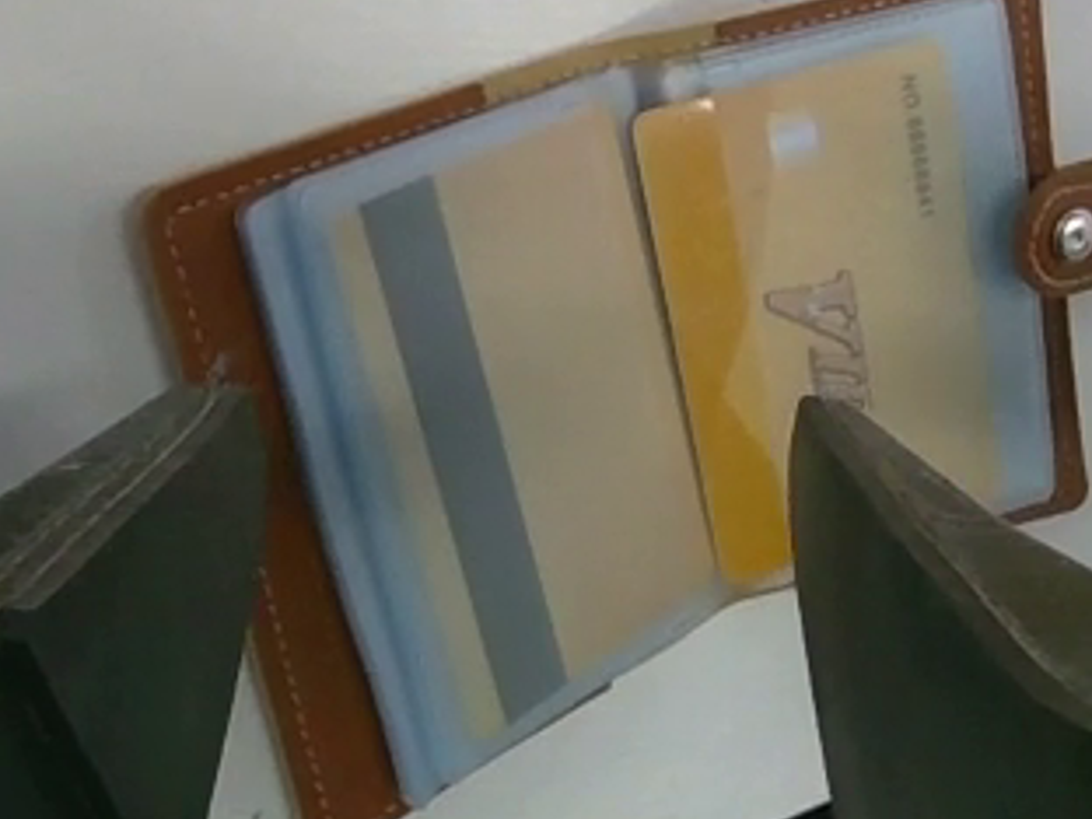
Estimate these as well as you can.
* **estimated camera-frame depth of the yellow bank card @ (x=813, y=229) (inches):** 10.1
